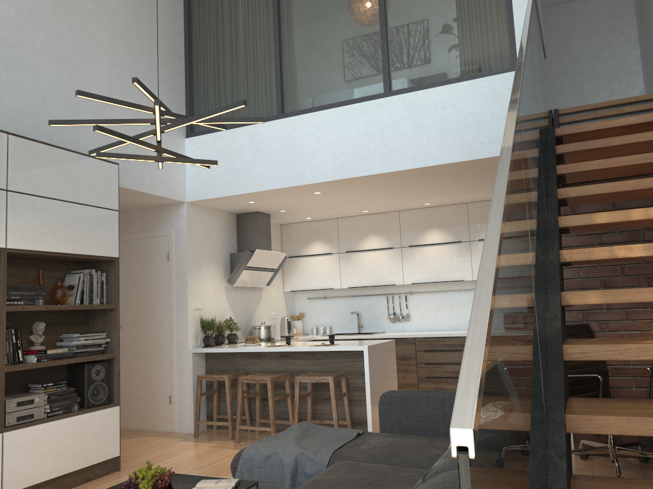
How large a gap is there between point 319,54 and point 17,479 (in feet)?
14.3

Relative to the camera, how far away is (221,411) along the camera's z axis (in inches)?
232

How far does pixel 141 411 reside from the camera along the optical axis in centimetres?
606

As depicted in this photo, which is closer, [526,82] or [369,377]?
[526,82]

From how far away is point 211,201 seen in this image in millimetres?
6073

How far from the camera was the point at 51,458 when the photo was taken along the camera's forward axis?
154 inches

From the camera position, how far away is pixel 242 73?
5.94 metres

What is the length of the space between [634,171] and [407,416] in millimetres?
1941

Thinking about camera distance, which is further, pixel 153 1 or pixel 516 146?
pixel 153 1

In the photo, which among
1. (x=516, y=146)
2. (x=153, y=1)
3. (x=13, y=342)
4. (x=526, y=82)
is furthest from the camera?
(x=153, y=1)

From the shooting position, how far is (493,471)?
724 mm

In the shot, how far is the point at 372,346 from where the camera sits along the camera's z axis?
5.18 m

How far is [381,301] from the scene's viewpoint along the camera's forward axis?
756 centimetres

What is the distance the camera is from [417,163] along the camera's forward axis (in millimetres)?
5014

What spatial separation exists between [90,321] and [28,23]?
7.94ft

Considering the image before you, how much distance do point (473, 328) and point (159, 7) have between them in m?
6.11

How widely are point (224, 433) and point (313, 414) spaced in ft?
3.12

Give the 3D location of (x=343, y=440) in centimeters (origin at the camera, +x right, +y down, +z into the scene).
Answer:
(10, 115, 331)

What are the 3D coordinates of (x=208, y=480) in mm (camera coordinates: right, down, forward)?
(-594, 1193, 2856)

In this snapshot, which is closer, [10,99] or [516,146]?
[516,146]

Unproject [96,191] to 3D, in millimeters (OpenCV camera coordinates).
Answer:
(-1821, -422, 4481)

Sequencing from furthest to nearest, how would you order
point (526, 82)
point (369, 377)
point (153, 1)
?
point (153, 1), point (369, 377), point (526, 82)

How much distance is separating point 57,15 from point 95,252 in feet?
6.71
